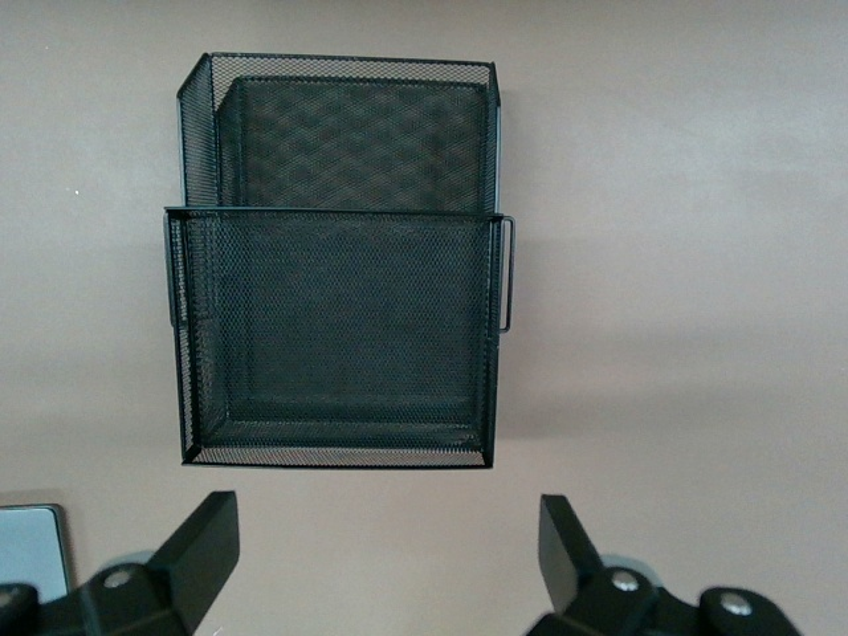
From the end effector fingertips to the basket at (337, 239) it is 38.7 cm.
